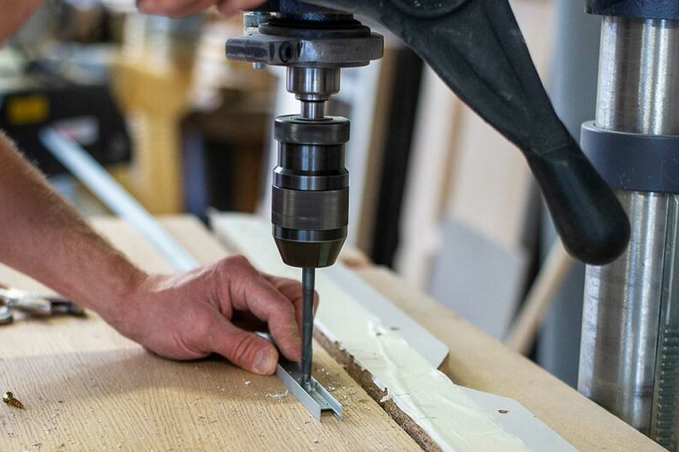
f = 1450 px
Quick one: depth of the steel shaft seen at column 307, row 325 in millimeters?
It's roughly 909 mm from the lens.

